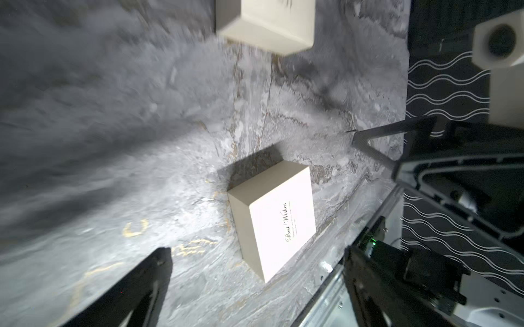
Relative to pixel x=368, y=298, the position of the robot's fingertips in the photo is higher.
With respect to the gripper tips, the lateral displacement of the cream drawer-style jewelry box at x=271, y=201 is 0.01 meters to the right.
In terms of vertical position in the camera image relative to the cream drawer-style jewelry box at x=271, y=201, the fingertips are further down.
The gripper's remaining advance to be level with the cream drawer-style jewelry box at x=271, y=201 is 0.06 meters.
